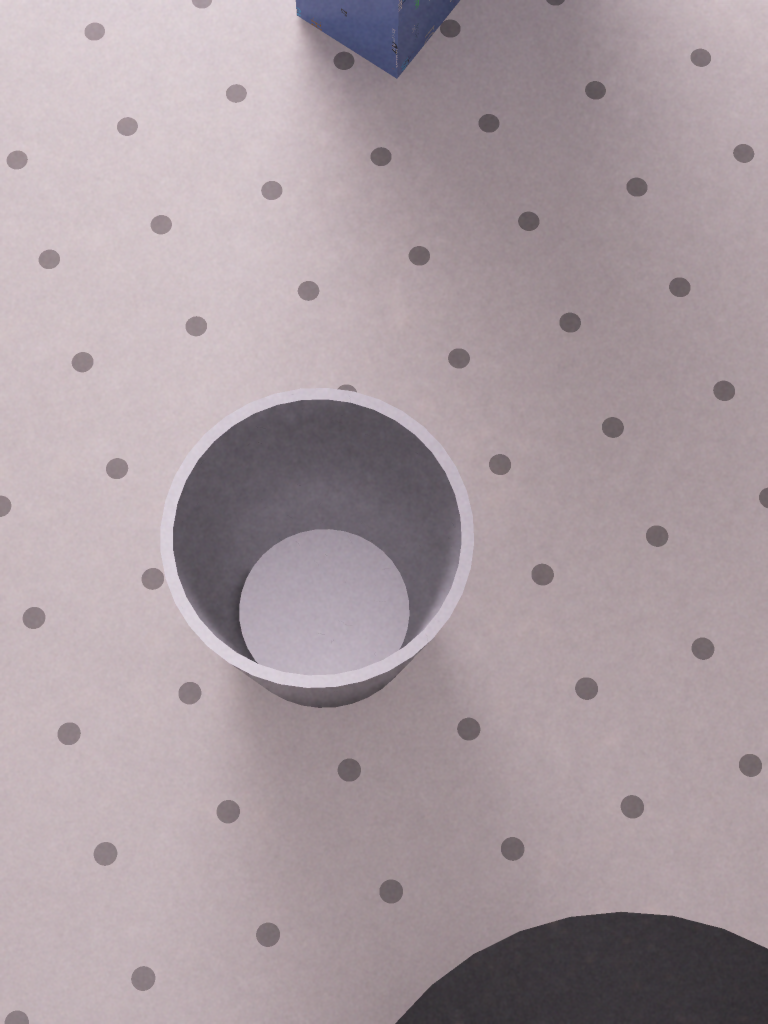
What's the spatial distance between the cup @ (317, 542) and the spot at (156, 355)? Answer in a sentence. That's roughly 75 millimeters.
How far does the spot at (479, 242) lie from the point of view of this shot? Tell me briefly. About 579 millimeters from the camera.
I'd like the distance from the camera to the spot at (757, 930). Answer in a sentence. I'd say 519 millimeters.
depth from camera for the cup @ (317, 542)
Answer in a sentence. The depth is 546 millimeters.
The spot at (331, 548) is how far from the camera? Tell me briefly. 546 millimeters, roughly.
the depth at the spot at (725, 39)? Tell me briefly. Roughly 600 millimeters.
Depth estimate for the spot at (156, 355), please. Tell me briefly. About 568 millimeters from the camera.
